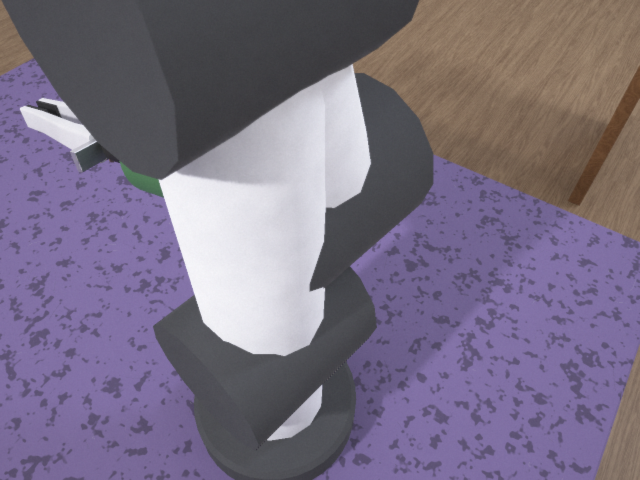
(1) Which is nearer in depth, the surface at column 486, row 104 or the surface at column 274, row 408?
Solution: The surface at column 486, row 104 and the surface at column 274, row 408 differ in depth, and the closer of them is the surface at column 274, row 408.
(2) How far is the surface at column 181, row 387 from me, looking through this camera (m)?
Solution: Looking through the camera, the surface at column 181, row 387 is about 0.470 meters away.
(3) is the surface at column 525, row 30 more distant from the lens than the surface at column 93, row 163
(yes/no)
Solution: yes
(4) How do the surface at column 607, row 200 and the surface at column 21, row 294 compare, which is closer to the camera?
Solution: Of the two, the surface at column 607, row 200 and the surface at column 21, row 294, the one nearest the camera is the surface at column 21, row 294.
